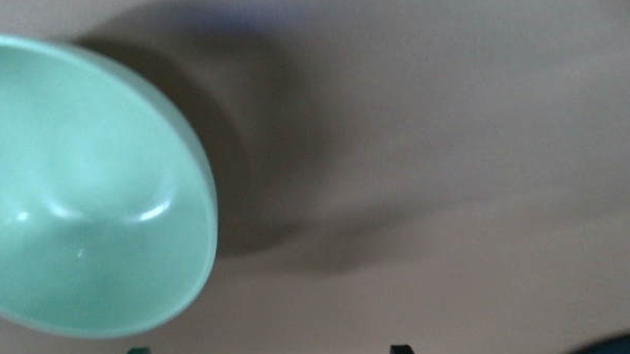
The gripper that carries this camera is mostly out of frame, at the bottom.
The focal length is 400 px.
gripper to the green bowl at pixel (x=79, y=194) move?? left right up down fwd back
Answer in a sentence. The green bowl at pixel (x=79, y=194) is 10.4 cm left, 6.0 cm up and 5.4 cm forward.
